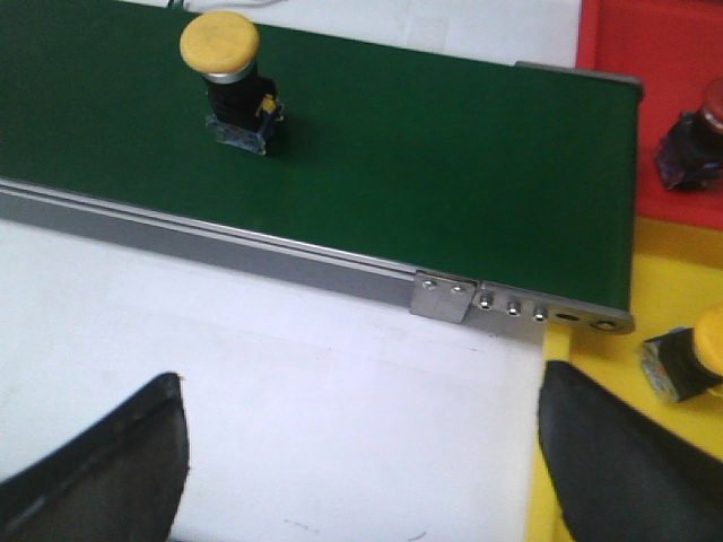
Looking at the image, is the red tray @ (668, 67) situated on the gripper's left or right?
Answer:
The answer is right.
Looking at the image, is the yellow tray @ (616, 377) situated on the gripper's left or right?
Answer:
The answer is right.
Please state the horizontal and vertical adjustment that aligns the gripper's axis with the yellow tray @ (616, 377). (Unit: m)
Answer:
Shift 0.150m right and 0.114m down.
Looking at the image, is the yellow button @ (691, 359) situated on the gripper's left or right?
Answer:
The answer is right.
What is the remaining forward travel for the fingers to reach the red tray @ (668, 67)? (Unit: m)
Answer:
The red tray @ (668, 67) is 0.355m ahead.
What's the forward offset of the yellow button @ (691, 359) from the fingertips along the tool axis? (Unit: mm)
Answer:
About 154mm, forward only.
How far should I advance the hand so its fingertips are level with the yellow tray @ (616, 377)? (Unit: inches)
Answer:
About 7.6in, forward only.
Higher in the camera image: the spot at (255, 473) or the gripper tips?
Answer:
The gripper tips are higher in the camera image.
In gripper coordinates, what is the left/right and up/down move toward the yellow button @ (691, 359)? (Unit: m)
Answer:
Move the gripper 0.167m right and 0.079m down.
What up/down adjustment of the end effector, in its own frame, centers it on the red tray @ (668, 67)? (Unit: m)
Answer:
Move 0.057m up.
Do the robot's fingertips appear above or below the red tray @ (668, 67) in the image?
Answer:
The robot's fingertips appear below the red tray @ (668, 67) in the image.
